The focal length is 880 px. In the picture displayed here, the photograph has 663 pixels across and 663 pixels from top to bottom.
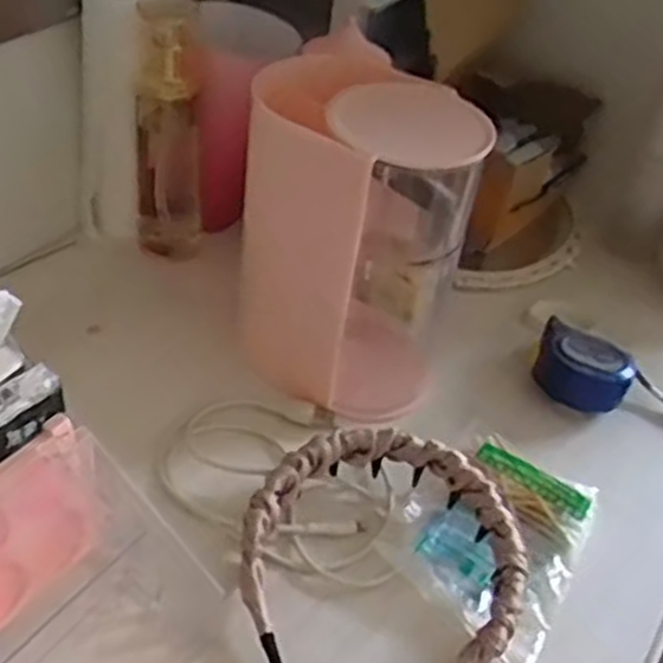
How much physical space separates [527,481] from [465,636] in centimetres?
9.7

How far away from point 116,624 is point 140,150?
12.43 inches

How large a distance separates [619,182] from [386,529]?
0.36m

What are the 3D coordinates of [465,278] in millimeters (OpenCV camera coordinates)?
(97, -39, 640)

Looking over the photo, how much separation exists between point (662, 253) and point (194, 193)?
0.37 m

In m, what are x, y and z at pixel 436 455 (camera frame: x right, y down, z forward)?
(0.055, 0.065, 0.474)

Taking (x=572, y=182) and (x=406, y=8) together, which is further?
(x=572, y=182)

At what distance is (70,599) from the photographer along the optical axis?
1.360 feet

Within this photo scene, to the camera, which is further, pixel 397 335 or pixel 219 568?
pixel 397 335

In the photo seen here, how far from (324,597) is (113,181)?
0.33m

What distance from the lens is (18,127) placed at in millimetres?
591

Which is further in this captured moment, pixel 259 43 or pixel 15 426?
pixel 259 43

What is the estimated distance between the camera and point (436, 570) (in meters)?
0.46

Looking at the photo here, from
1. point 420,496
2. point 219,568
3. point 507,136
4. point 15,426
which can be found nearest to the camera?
point 15,426

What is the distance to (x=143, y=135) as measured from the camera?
580 millimetres

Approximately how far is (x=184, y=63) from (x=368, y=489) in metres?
0.28

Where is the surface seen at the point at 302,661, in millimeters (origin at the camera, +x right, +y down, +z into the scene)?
(-14, 149, 406)

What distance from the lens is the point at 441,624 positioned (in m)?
0.43

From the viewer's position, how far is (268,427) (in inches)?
20.56

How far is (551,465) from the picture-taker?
0.52 meters

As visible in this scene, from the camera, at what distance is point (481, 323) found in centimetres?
64.4

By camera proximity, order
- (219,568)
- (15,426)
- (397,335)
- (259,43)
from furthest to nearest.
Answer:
(259,43), (397,335), (219,568), (15,426)

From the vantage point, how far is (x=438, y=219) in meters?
0.48
